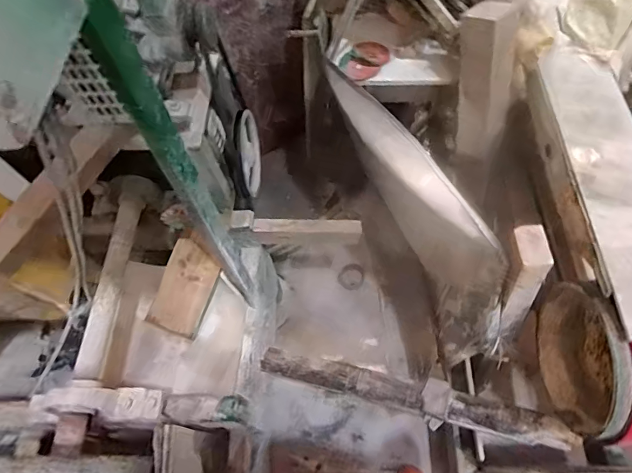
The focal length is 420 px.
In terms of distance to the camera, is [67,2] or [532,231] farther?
[532,231]

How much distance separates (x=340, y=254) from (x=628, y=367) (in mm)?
1014

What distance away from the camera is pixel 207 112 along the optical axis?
913 mm

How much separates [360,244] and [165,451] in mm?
942

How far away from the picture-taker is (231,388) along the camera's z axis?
0.923 m

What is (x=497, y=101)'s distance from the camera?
0.862 m

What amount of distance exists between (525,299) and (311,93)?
2.983ft

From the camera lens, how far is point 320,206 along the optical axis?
157.6cm

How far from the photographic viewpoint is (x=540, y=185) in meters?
0.968

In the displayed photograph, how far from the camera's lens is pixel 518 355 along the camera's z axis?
1246mm

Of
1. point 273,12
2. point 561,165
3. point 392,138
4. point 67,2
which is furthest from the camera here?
point 273,12

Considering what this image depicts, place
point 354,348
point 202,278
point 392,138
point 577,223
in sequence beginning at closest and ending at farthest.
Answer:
point 577,223 → point 392,138 → point 202,278 → point 354,348

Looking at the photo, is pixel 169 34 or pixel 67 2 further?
pixel 169 34

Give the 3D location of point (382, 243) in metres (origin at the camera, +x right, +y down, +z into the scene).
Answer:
(0.237, 0.026, 1.462)

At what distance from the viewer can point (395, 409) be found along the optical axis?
1.223m

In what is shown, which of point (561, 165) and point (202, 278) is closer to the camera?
point (561, 165)

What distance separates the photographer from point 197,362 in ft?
3.196

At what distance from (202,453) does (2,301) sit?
554mm

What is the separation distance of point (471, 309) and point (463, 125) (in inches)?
16.62

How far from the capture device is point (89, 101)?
29.88 inches

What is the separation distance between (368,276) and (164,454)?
0.890m

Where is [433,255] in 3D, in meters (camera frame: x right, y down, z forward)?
(0.307, 0.050, 1.076)

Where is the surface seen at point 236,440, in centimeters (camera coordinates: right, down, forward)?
(-16.4, 42.8, 90.2)
